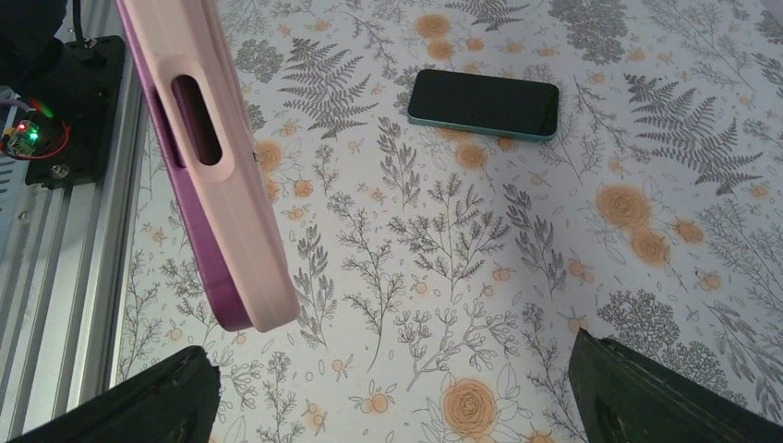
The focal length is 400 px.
[request] If a tool must reach the teal phone at (496, 106) from the side facing the purple phone at (223, 299), is that left or right, from the camera's view?
[reply] Left.
[request] If a bug swapped left and right in a detector, which object would it wrongly call the right one, the teal phone at (496, 106) or the purple phone at (223, 299)?
[reply] The purple phone.
[request] If the photo were rotated 90 degrees clockwise, which would be further right: the purple phone at (223, 299) or the teal phone at (496, 106)?
[reply] The teal phone.
[request] To stretch a string straight from the camera to one object, which needs the longer string, the purple phone at (223, 299) or the teal phone at (496, 106)?
[reply] The teal phone.
[request] Using a heat-style depth colormap where near is light and far is dark, would the purple phone at (223, 299) or the teal phone at (496, 106) be the darker patch? Answer the purple phone at (223, 299) or the teal phone at (496, 106).
[reply] The teal phone.
